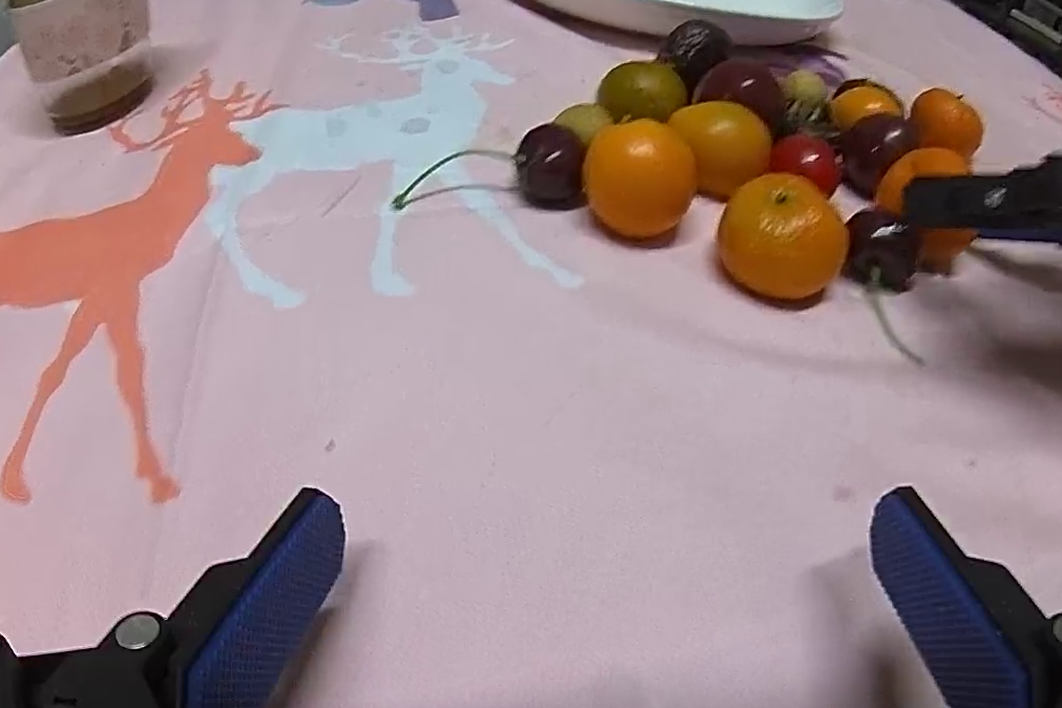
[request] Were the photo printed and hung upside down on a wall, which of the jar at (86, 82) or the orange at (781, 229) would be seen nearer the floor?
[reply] the jar
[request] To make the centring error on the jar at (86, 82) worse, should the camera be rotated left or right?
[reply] right
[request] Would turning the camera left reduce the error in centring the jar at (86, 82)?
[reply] yes
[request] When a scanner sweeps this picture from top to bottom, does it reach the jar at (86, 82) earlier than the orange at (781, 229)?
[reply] yes
